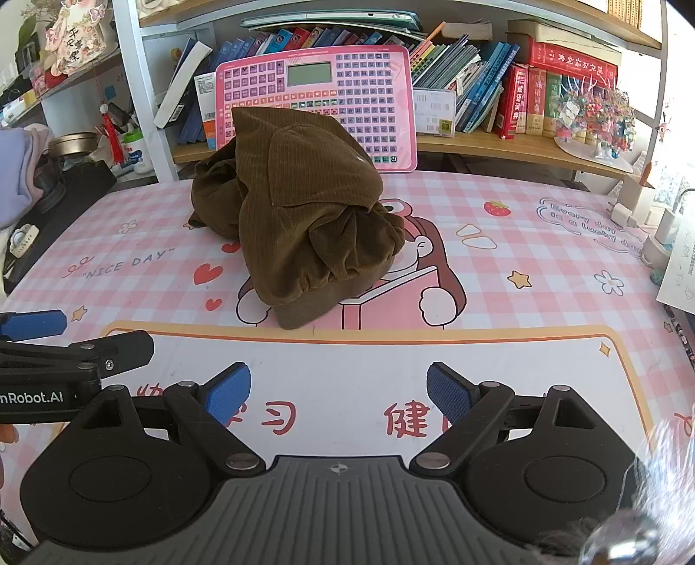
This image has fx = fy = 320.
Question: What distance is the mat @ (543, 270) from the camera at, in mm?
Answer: about 293 mm

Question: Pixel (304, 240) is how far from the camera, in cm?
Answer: about 24.4 cm

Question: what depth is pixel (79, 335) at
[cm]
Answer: about 27.4 cm

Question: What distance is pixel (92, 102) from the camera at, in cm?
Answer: about 64.0 cm

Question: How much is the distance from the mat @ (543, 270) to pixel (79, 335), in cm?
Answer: about 50.8 cm

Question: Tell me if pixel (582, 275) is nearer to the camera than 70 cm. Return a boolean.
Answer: true

